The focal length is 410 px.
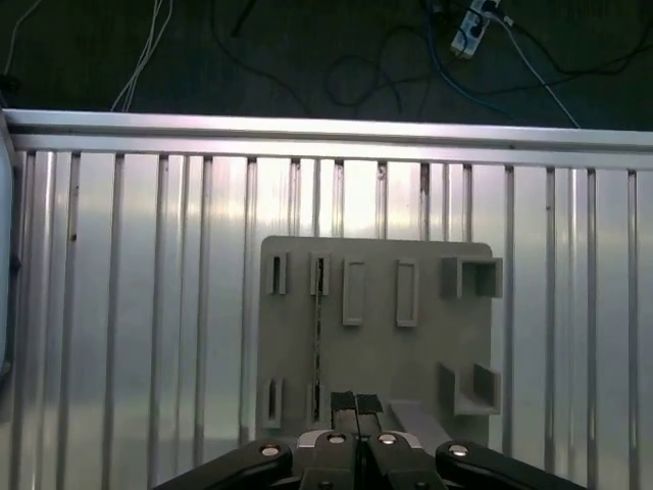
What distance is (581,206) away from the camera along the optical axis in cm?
37.6

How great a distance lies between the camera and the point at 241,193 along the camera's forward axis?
36.7 centimetres

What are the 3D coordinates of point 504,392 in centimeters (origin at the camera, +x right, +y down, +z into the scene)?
(16.4, 12.9, 36.6)

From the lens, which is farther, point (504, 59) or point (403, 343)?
point (504, 59)

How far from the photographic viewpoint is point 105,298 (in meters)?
0.358

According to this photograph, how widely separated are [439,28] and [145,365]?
1271 mm

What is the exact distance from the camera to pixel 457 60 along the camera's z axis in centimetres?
122.0

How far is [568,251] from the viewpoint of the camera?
1.225 feet

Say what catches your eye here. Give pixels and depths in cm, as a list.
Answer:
- gray holder tray (429, 348): 35.7 cm

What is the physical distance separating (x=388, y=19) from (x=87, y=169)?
113.4cm

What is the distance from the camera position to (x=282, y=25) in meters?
1.205

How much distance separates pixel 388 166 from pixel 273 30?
1.039 meters

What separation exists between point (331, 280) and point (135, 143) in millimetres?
216

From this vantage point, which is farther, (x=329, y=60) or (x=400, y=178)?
(x=329, y=60)

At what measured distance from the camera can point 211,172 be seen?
0.371 meters

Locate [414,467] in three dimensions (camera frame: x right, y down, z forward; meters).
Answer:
(0.023, 0.056, 0.103)

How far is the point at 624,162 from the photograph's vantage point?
377mm

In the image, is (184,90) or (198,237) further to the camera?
(184,90)
